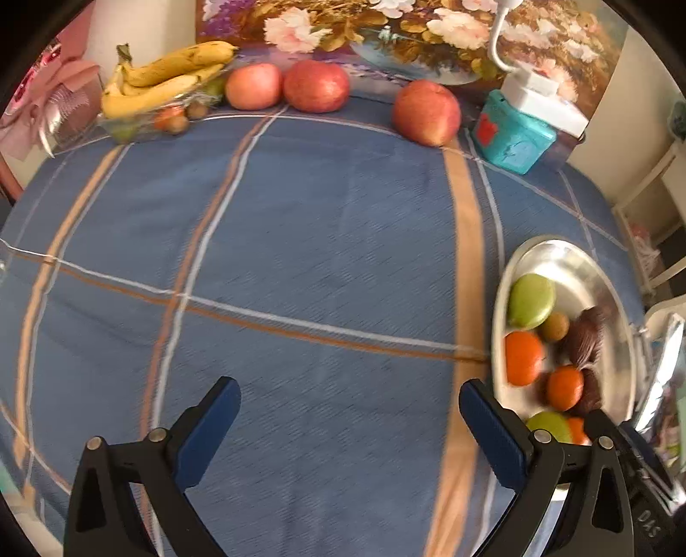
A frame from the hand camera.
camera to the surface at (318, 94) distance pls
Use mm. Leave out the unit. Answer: 213
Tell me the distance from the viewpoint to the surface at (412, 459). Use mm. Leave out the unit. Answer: 138
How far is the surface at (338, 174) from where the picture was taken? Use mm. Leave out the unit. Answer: 203
